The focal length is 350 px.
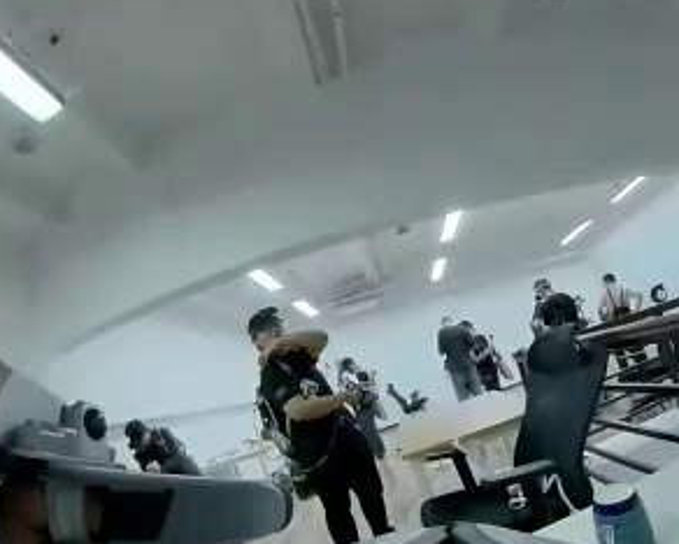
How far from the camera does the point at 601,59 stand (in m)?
2.398

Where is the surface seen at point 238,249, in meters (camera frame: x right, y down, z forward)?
(-0.708, -0.162, 2.602)

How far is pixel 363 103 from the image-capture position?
2.726m

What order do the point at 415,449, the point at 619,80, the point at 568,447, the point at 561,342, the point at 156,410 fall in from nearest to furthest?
the point at 568,447 → the point at 561,342 → the point at 415,449 → the point at 619,80 → the point at 156,410

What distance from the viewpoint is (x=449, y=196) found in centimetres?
247.0

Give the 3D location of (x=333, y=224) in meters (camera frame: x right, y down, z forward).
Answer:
(-0.043, -0.328, 2.530)

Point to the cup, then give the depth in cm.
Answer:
[622, 524], 25.3 cm

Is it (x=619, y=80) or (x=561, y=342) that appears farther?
(x=619, y=80)

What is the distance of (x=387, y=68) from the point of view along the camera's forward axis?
2.746 meters

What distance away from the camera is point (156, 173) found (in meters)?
2.940

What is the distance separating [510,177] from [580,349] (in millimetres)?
1750

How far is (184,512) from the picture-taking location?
0.122 meters

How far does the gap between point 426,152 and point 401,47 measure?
98.3 centimetres

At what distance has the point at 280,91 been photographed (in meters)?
2.871

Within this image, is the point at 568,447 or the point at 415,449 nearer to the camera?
the point at 568,447

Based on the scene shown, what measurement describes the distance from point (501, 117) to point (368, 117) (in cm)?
100.9

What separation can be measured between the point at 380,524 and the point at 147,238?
2.703 m

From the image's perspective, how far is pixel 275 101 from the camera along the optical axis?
2.863m
